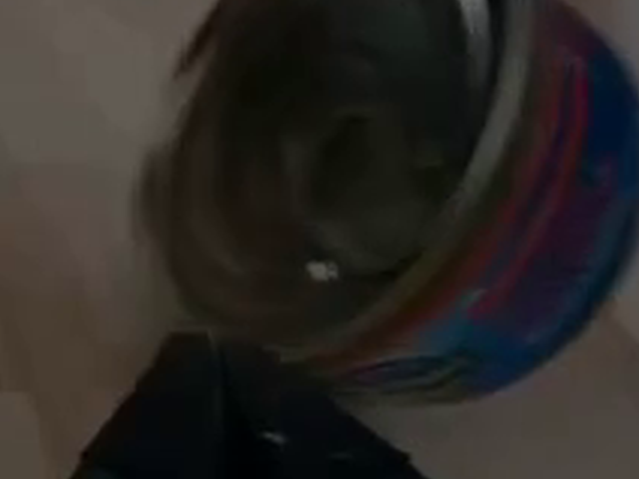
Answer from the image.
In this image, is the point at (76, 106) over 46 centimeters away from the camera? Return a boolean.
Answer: false
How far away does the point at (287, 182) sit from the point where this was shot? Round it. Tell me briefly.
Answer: That's 17 centimeters.
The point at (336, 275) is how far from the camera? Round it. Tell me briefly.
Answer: That's 16 centimeters.
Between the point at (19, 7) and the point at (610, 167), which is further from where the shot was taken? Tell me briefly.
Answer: The point at (19, 7) is more distant.
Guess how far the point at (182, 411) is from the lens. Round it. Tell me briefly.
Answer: About 8 centimeters.
